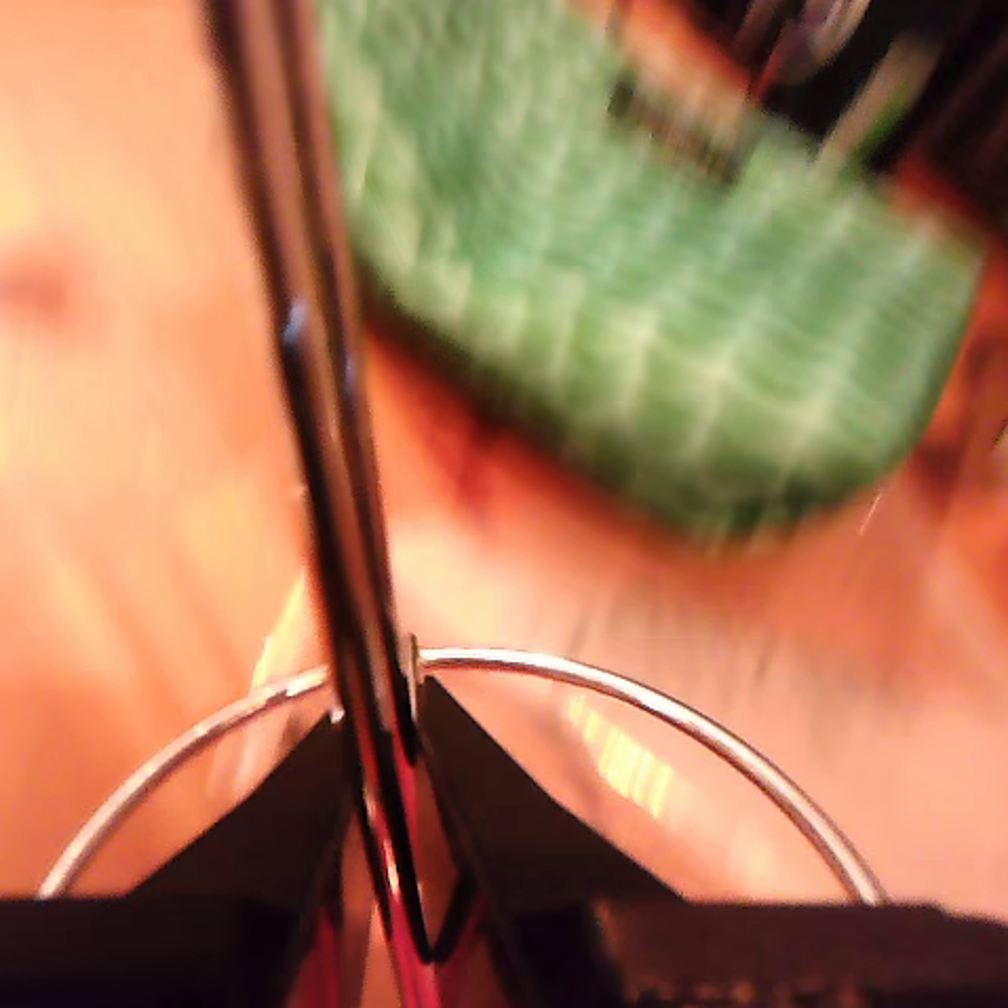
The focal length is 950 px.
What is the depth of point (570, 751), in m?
0.23
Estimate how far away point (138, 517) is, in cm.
23.6
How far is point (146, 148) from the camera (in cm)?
29.3
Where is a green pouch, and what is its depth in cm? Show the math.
Location: (730, 349)
Edges: (325, 64), (909, 446)
Size in the image = √((909 - 325)² + (446 - 64)²) = 698 px
Physical size ≈ 17.5 cm
Depth = focal length × physical size / size in the image = 950 × 17.5 / 698 = 23.8 cm
